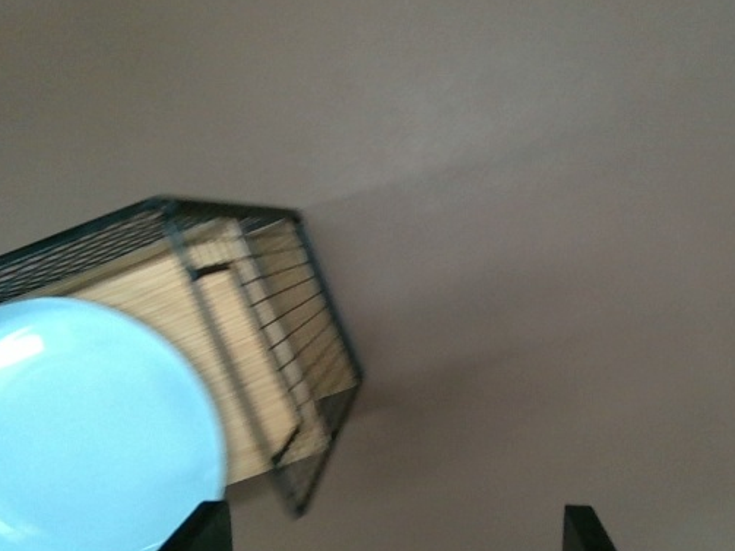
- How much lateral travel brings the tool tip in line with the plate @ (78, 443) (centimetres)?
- left by 20.9 cm
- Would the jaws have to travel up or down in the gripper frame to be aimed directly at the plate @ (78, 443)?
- down
